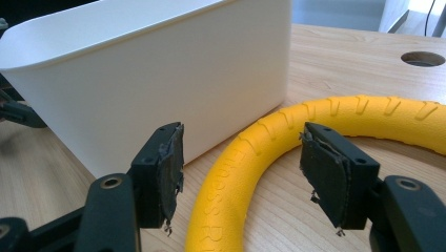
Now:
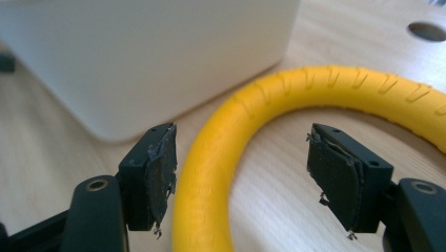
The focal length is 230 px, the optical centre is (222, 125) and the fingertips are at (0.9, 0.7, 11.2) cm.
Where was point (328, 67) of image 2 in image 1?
[328, 99]
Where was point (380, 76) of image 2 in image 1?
[381, 99]
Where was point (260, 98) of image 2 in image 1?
[265, 134]
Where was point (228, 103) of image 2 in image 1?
[234, 142]
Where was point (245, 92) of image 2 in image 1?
[249, 131]
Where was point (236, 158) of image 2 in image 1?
[248, 194]
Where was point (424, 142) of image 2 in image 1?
out of view
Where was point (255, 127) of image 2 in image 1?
[263, 164]
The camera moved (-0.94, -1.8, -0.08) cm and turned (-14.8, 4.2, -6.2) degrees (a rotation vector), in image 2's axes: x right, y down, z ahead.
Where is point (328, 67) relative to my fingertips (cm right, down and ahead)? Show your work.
In image 1: (328, 99)
Lens distortion: small
With the camera's turn undone = (328, 99) rotated by (14.8, -4.2, 6.2) degrees = (319, 49)
Shift in y = 49 - 67 = -18 px
Pixels from centre = 49 - 125 = -76 px
Depth = (focal length * move down - pixels from centre * move ahead) / shift = (230 * (-1.8) - (-76) * (-0.08)) / (-18) = (-414 - 6.08) / (-18) = -420.08 / (-18) = 23.3 cm
Right of the camera ≈ 10.9 cm
Down from the camera ≈ -5.9 cm
From the fingertips = (right, down, depth) - fingertips = (10.9, -5.9, 23.3) - (0.9, 0.7, 11.2) = (10.0, -6.6, 12.1) cm
If I closed now, would that point be between the fingertips? no
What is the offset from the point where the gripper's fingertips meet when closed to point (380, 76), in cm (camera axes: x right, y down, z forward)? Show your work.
In image 1: (381, 99)
Lens distortion: small
With the camera's turn undone = (381, 99) rotated by (14.8, -4.2, 6.2) degrees = (370, 56)
Shift in y = 56 - 76 = -20 px
Pixels from centre = 56 - 125 = -69 px
Depth = (focal length * move down - pixels from centre * move ahead) / shift = (230 * (-1.8) - (-69) * (-0.08)) / (-20) = (-414 - 5.52) / (-20) = -419.52 / (-20) = 21.0 cm
Right of the camera ≈ 14.6 cm
Down from the camera ≈ -4.6 cm
From the fingertips = (right, down, depth) - fingertips = (14.6, -4.6, 21.0) - (0.9, 0.7, 11.2) = (13.7, -5.3, 9.8) cm
If I closed now, would that point be between the fingertips? no
